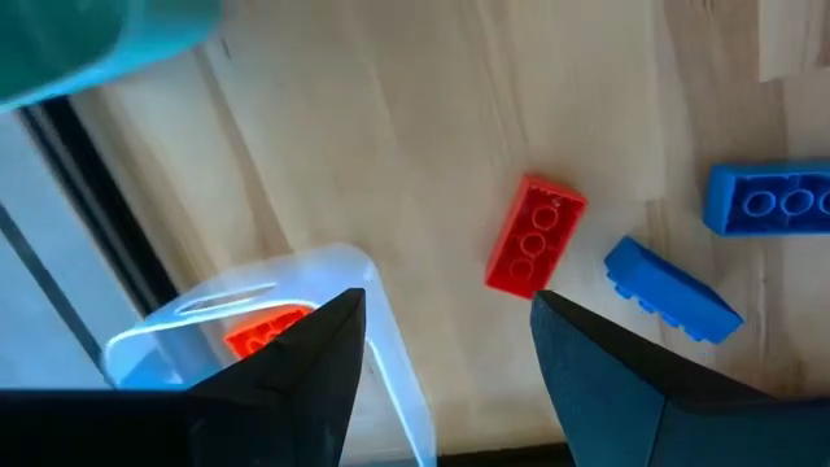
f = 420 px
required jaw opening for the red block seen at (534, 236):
3.5 centimeters
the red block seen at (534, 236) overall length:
6.5 centimeters
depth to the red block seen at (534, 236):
22.3 centimeters
